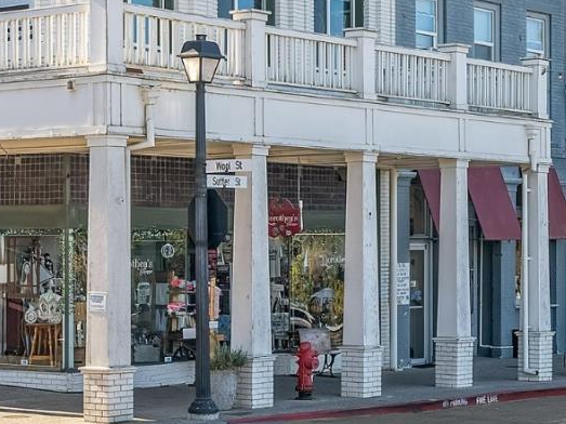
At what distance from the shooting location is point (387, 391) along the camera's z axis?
73.7 ft

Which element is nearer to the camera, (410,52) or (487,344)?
(410,52)

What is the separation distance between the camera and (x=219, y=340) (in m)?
23.2

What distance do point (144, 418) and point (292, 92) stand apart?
15.4ft

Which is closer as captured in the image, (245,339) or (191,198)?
(245,339)

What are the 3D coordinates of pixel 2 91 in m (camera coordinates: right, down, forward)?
(-3.30, -1.44, 18.83)

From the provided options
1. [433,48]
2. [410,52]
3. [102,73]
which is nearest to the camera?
[102,73]

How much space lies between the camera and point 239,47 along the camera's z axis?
2000 cm

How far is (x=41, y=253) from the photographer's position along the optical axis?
2205 cm

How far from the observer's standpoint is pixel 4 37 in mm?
18975

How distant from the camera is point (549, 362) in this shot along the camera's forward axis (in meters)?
24.8

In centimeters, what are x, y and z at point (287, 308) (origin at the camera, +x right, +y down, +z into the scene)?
(8, 154, 2523)

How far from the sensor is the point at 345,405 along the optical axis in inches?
803

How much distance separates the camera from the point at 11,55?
18902 millimetres

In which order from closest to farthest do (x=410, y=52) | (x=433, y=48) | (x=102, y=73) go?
(x=102, y=73) < (x=410, y=52) < (x=433, y=48)

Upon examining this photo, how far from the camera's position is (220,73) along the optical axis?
19669 mm

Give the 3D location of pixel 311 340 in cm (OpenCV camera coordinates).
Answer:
(46, 205, 2534)

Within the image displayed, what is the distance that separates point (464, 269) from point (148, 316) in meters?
4.64

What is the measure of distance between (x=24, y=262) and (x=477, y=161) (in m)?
6.84

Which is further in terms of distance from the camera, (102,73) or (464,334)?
(464,334)

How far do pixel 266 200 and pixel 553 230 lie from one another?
31.4ft

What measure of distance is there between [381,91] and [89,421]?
260 inches

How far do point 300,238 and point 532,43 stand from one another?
24.4ft
